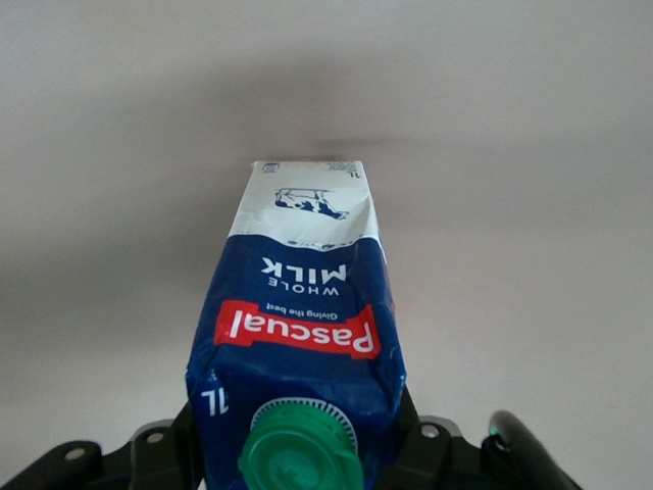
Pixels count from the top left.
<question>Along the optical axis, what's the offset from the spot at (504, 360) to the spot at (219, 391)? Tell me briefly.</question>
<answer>I'd say -31.4cm.</answer>
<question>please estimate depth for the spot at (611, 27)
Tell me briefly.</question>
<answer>Around 26.9cm.</answer>
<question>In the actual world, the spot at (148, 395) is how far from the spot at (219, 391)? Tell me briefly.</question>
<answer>42.4cm or so.</answer>
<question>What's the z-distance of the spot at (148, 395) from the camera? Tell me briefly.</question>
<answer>Roughly 46.9cm from the viewpoint.</answer>
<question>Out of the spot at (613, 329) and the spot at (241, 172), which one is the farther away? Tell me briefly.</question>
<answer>the spot at (613, 329)</answer>
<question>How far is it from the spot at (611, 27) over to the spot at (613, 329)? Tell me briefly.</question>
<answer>Just about 28.8cm.</answer>
